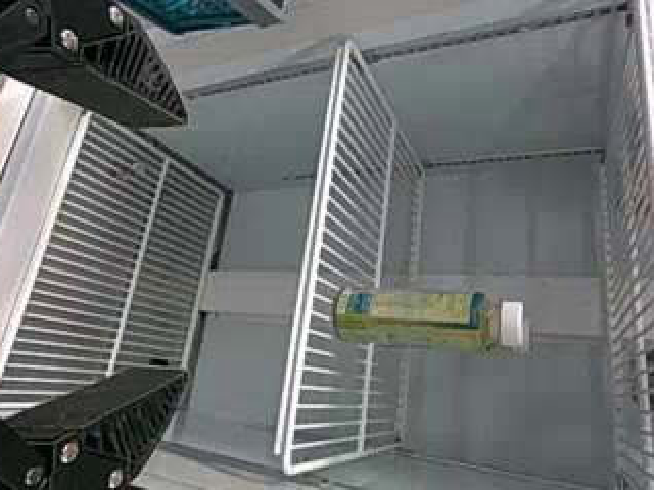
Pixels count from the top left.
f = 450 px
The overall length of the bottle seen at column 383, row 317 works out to 18 cm.
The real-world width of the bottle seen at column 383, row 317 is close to 5 cm.
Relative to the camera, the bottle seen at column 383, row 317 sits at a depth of 44 cm.
